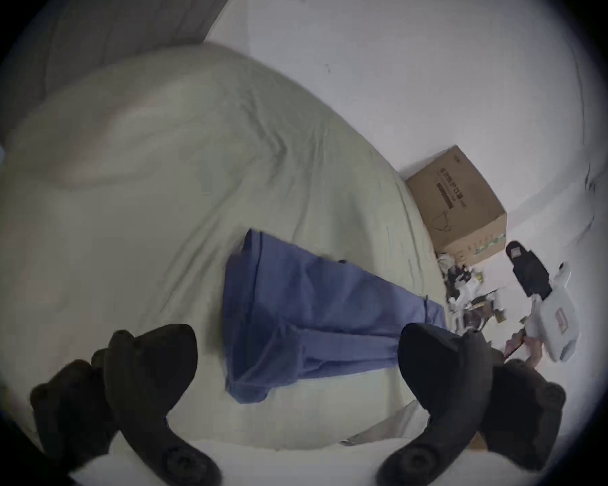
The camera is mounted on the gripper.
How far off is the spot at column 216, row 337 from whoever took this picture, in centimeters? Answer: 14.1 centimeters.
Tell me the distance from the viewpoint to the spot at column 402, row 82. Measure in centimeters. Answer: 67.3 centimeters.
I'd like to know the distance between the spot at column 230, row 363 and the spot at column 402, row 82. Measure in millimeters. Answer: 1213 millimeters.
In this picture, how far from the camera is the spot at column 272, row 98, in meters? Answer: 0.435 meters.
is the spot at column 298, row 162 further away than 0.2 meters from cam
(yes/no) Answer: Yes.
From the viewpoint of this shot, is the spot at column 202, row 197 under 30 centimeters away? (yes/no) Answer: Yes.
